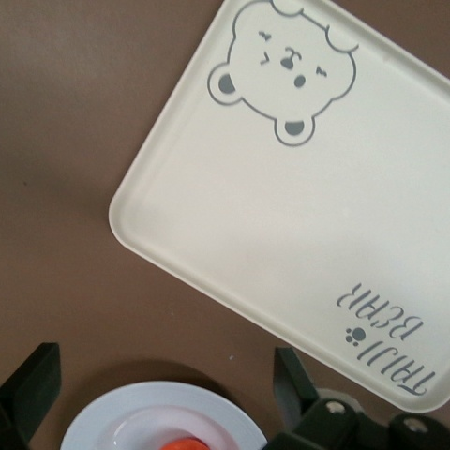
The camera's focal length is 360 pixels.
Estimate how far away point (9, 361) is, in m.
0.38
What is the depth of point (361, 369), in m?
0.36
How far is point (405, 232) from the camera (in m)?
0.33
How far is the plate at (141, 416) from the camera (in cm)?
34.9
